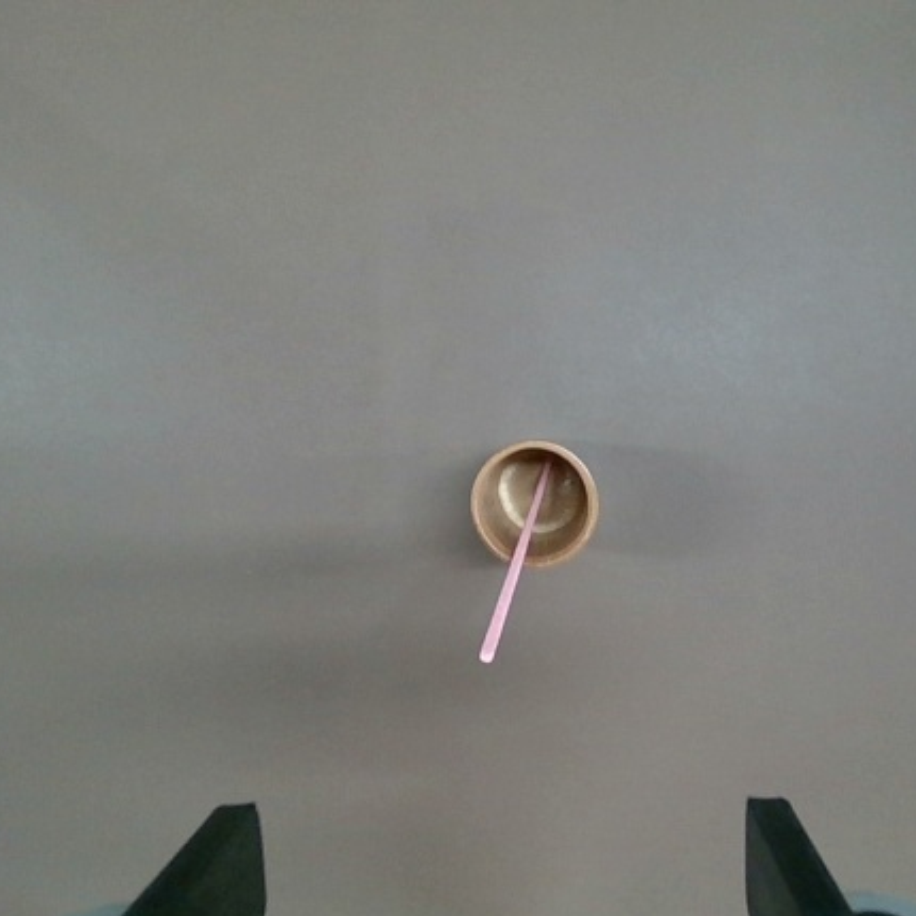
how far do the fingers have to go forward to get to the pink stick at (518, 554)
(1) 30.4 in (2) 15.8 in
2

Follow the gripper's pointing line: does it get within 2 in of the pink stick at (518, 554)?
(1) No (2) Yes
2

